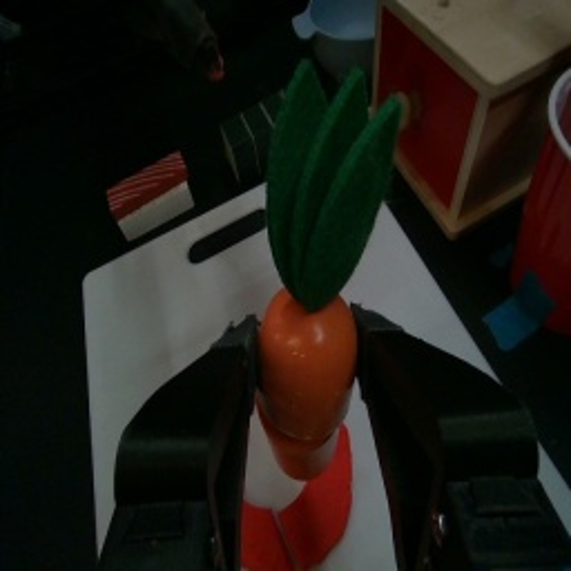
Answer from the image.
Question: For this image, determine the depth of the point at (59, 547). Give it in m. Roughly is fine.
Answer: 0.24 m

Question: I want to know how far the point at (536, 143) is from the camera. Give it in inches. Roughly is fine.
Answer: 11 in

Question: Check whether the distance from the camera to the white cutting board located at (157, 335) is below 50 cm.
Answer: yep

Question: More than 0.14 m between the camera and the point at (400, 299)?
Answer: yep

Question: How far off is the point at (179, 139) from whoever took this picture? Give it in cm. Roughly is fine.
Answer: 45 cm

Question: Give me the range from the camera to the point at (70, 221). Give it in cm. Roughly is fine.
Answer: 41 cm

